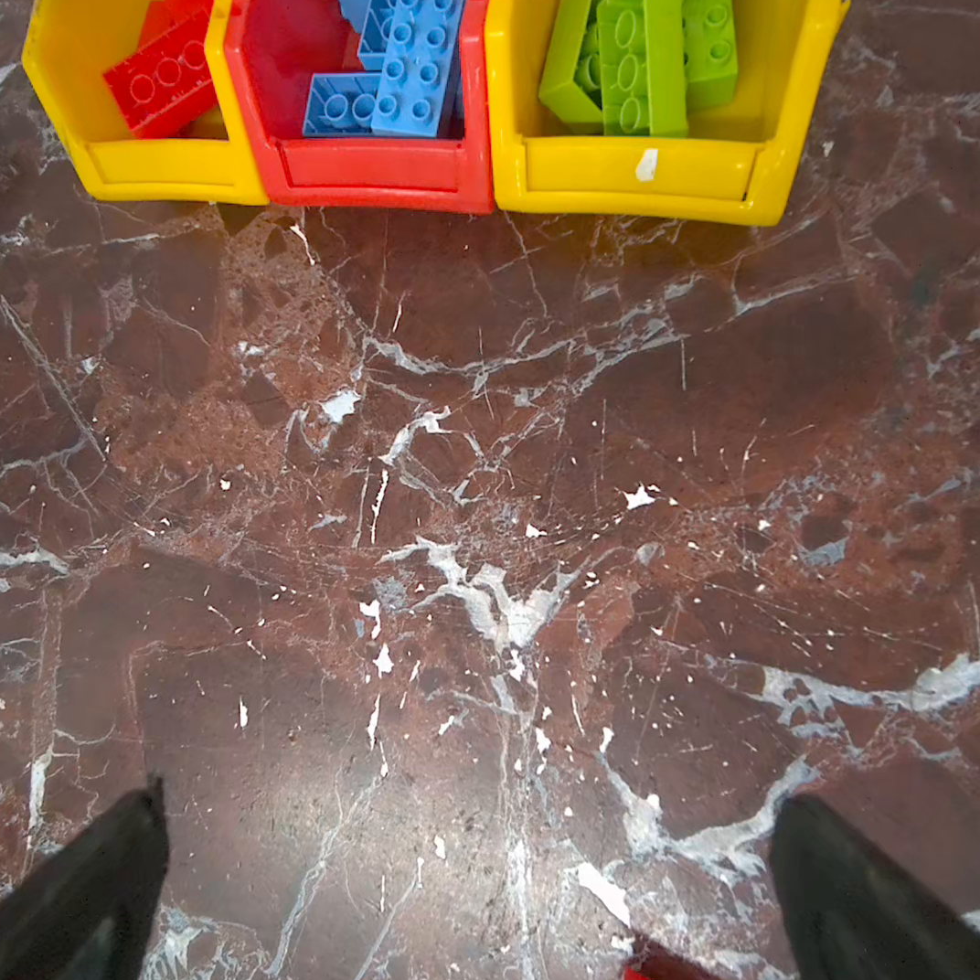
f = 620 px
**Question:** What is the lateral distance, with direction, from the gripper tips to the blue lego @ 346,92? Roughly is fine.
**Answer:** Roughly 6 centimetres left.

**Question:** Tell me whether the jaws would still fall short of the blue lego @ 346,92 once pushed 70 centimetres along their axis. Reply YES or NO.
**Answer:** NO.

